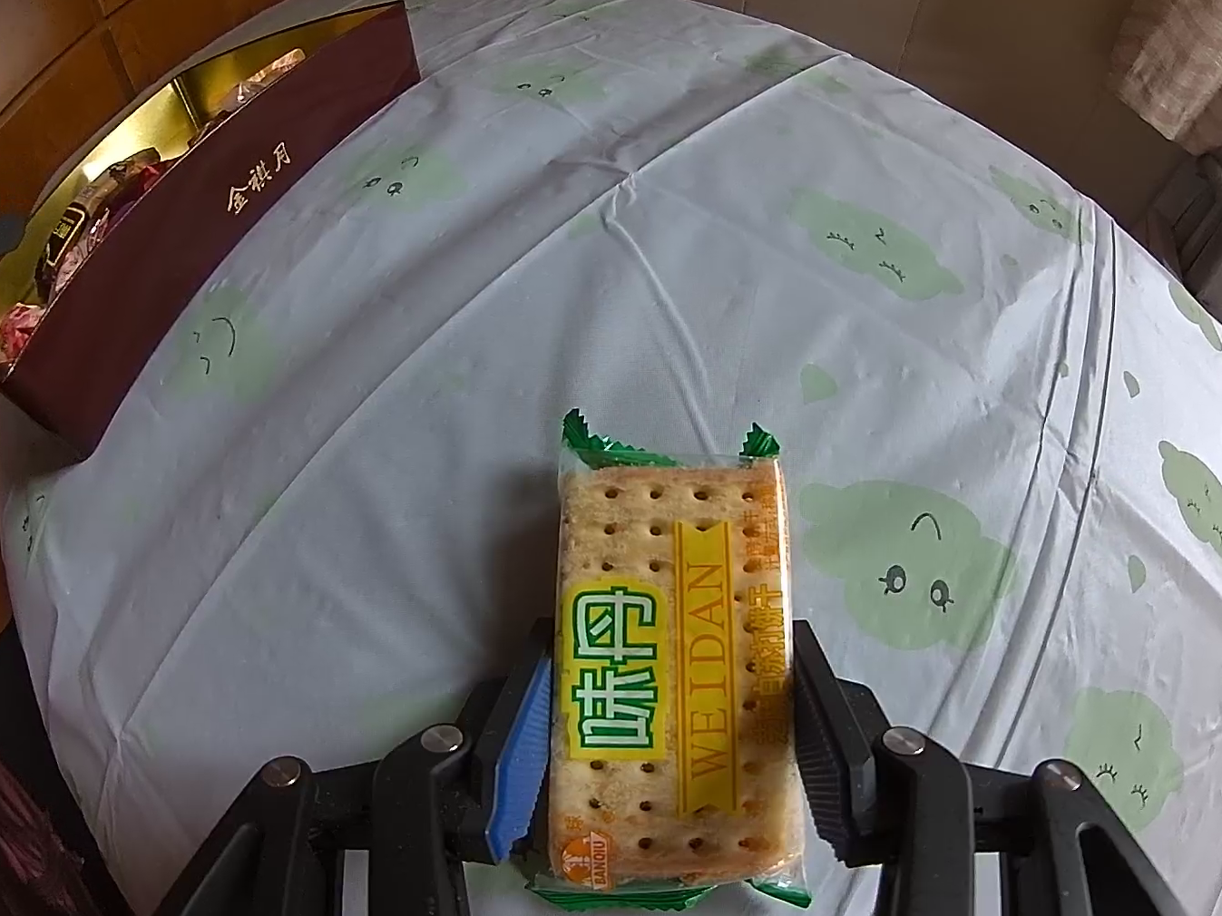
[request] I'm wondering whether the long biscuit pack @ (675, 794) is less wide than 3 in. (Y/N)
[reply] Y
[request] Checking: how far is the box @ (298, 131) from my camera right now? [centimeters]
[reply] Its depth is about 16.9 cm.
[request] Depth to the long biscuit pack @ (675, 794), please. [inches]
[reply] 3.5 in or so.
